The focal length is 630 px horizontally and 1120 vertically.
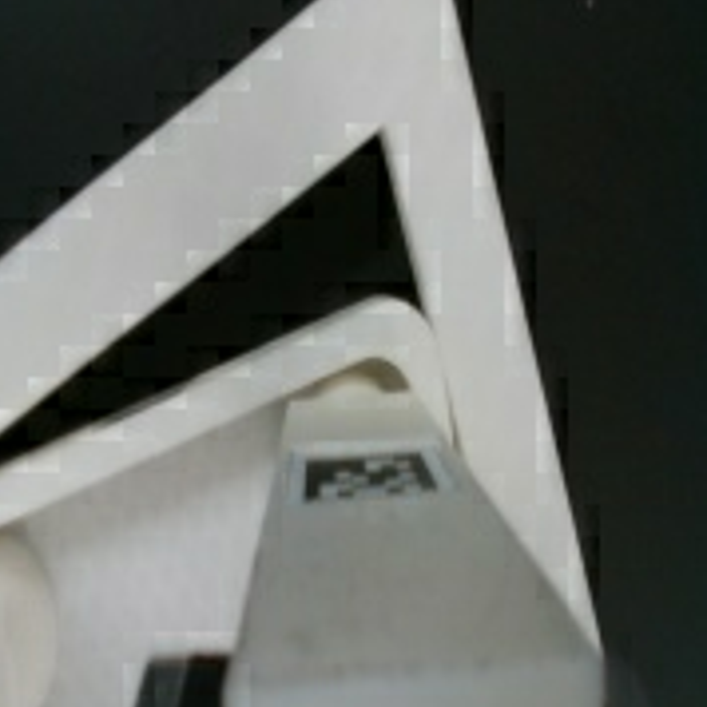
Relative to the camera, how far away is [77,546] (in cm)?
17.8

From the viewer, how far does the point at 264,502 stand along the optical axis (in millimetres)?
177

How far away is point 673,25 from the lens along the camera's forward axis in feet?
0.55

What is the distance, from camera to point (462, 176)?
14.3cm

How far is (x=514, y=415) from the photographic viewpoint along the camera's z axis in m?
0.15

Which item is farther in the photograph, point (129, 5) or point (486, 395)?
point (129, 5)

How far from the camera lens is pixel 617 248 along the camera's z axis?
0.564 feet

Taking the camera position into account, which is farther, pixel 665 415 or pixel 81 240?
pixel 665 415

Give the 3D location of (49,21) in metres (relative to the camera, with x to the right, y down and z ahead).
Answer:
(-0.080, -0.049, 0.167)

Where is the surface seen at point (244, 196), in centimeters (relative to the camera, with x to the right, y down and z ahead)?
(-2.5, -2.0, 14.5)

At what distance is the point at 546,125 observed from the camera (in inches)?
6.67

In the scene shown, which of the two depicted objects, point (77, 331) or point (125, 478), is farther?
point (125, 478)

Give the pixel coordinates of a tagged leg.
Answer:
(399, 569)

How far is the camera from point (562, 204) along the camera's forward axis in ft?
0.56

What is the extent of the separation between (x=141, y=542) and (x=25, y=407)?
0.134 ft

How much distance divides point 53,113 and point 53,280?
37mm

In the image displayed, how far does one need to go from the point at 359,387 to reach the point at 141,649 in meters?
0.08
